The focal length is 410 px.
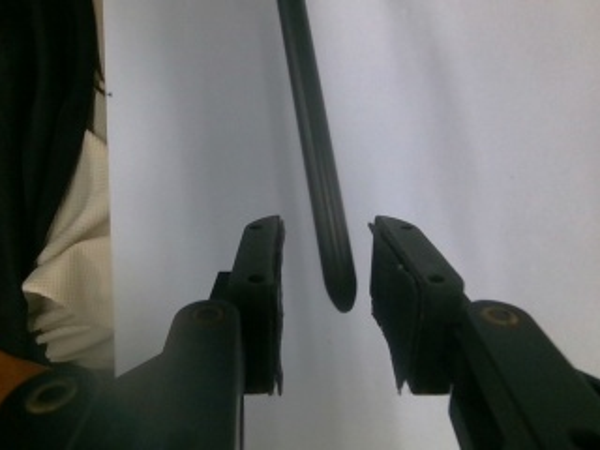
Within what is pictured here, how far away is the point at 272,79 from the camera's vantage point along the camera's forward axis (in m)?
0.180

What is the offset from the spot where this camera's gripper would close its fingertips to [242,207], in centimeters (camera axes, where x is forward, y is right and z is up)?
(7.1, -3.2, 1.4)

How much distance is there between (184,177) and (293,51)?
0.373ft

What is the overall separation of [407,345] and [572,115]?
0.138 meters

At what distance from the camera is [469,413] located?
0.216ft

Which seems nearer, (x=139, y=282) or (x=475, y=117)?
(x=475, y=117)

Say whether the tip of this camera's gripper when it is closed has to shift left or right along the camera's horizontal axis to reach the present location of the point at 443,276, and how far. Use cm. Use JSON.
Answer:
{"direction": "right", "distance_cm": 1.9}

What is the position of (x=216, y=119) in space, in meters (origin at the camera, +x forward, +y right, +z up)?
(0.184, -0.038, 0.048)

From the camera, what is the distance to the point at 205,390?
0.054 meters

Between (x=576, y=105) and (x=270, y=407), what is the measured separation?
180mm

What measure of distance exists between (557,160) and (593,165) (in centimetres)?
1.3

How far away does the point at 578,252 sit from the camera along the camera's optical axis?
16.3cm

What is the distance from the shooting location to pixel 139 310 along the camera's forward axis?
0.631 ft

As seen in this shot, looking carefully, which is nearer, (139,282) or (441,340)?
(441,340)

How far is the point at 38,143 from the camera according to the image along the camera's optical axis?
244mm

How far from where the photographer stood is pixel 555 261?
0.540ft

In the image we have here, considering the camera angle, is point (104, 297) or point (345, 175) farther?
point (104, 297)

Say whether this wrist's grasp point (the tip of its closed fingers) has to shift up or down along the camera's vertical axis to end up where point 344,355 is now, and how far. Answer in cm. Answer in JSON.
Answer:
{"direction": "down", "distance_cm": 5.1}

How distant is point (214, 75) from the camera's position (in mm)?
184

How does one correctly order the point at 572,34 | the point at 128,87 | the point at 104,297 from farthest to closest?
1. the point at 104,297
2. the point at 128,87
3. the point at 572,34

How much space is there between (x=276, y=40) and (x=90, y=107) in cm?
16.0

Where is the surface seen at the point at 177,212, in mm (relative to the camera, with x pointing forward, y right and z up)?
(188, -57, 6)

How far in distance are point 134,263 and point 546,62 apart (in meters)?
0.198

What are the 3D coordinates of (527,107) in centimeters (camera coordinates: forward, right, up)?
(16.5, 9.1, 4.7)

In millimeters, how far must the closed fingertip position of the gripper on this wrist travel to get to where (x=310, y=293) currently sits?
71

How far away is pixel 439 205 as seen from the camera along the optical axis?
6.72 inches

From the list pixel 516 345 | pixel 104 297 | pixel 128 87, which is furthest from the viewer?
pixel 104 297
